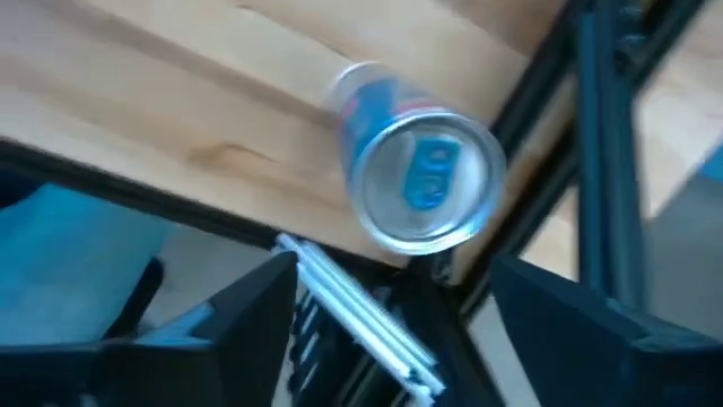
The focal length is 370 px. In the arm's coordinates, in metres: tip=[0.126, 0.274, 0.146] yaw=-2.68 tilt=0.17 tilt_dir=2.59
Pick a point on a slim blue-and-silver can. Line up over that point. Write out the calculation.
Slim blue-and-silver can: at (423, 157)
Going straight down, the gripper lands at: (390, 219)
Gap right in the image ≈ 0.011 m
Gap up in the image ≈ 0.024 m
Image right, in the arm's axes = (cos(yaw), sin(yaw)) = (cos(-2.68), sin(-2.68)) = (-0.895, -0.445)
Image up, in the arm's axes = (-sin(yaw), cos(yaw)) = (0.445, -0.895)
Move = gap right * image right + gap up * image up = 0.011 * (-0.895, -0.445) + 0.024 * (0.445, -0.895) = (0.001, -0.026) m
New position = tip + move = (0.126, 0.274) + (0.001, -0.026) = (0.127, 0.248) m
Distance to move = sqrt(0.001^2 + (-0.026)^2) = 0.026 m
Lined up already (within 0.02 m)? 0.026 >= 0.02, so no
